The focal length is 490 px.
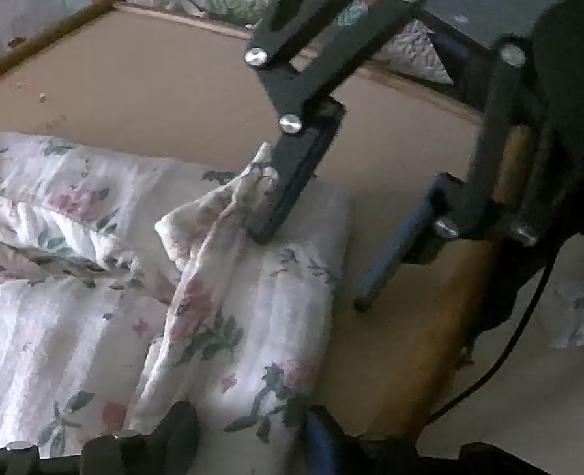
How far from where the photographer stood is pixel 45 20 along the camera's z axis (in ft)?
2.246

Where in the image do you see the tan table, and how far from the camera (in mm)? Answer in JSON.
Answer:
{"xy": [146, 71], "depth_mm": 317}

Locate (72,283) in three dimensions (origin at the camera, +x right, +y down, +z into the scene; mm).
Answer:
(-79, 15, 165)

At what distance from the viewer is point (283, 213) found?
0.182 metres

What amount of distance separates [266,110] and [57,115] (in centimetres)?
13.4

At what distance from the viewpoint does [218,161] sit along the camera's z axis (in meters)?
0.254

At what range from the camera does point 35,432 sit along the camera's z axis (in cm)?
12.9

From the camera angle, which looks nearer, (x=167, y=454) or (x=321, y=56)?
(x=167, y=454)

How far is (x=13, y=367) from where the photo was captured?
142 mm

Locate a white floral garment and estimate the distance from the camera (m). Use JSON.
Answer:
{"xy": [55, 299], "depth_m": 0.159}

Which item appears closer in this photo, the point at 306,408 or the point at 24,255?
the point at 306,408

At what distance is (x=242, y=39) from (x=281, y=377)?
0.282 meters

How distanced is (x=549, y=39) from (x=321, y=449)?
0.139m

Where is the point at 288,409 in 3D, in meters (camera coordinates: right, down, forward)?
(-0.001, 0.053, 0.146)

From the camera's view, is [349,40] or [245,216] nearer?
[349,40]

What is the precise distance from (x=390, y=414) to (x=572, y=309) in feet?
2.872

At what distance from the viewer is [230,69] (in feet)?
1.050

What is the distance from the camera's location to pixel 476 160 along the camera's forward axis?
0.479ft

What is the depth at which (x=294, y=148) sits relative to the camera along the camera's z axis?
6.76 inches
